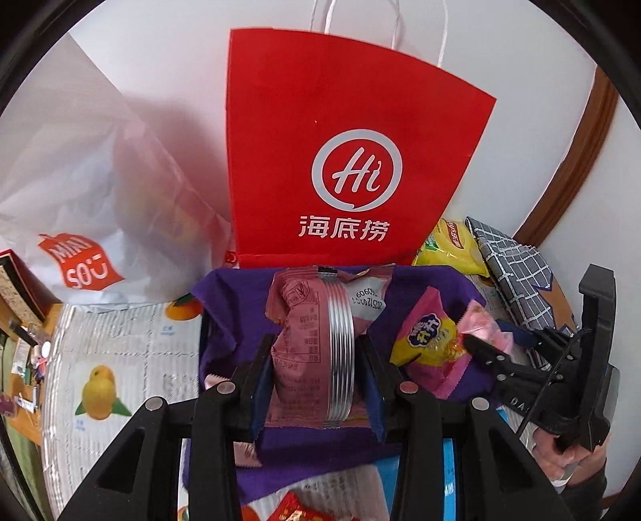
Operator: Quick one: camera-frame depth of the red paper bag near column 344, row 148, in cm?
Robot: 18.0 cm.
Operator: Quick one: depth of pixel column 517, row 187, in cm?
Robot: 37.1 cm.
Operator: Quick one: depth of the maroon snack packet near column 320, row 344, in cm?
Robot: 9.2 cm.
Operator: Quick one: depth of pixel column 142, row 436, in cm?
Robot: 4.8 cm.
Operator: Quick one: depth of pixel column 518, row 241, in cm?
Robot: 49.3 cm.
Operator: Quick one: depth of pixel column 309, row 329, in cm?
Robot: 9.6 cm.
